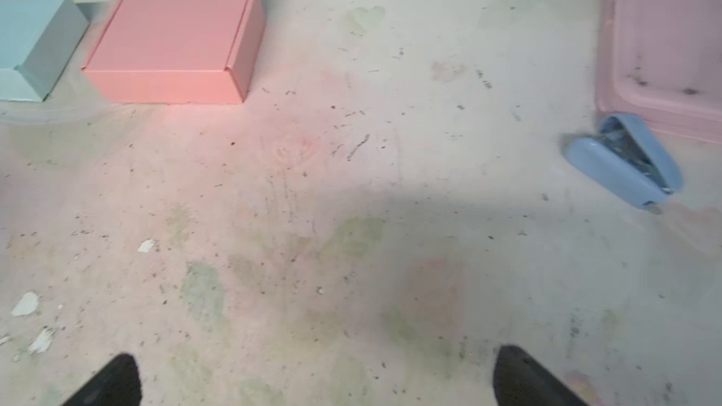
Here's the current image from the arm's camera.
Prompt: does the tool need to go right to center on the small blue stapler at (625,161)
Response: Yes

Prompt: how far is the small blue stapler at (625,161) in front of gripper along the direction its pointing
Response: 148 mm

